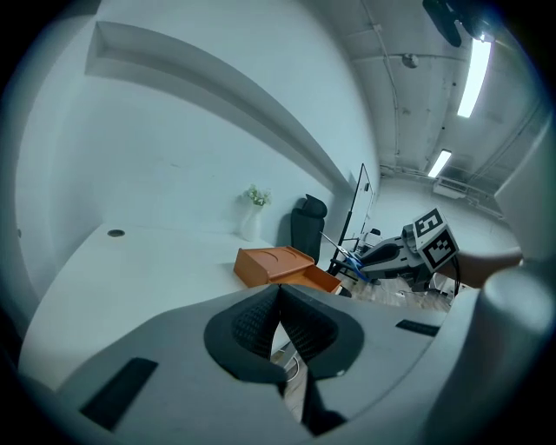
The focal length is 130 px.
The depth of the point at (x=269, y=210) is 944 millimetres.
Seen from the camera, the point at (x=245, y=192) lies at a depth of 754 millimetres.
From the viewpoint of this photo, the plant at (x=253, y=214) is 729 millimetres away.
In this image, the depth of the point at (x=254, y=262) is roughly 345 millimetres.
